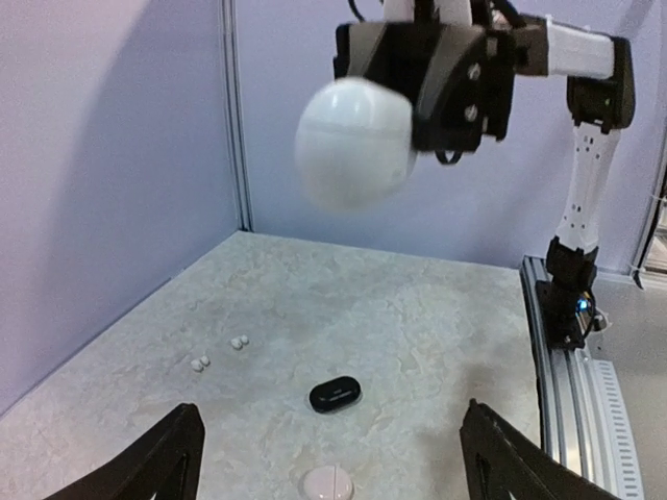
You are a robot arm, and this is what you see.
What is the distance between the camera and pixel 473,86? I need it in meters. 0.147
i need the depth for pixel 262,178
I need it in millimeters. 917
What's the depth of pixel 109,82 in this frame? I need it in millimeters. 502
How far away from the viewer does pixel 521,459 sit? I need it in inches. 2.4
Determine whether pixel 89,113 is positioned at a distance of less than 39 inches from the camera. Yes
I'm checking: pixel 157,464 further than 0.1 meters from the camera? No
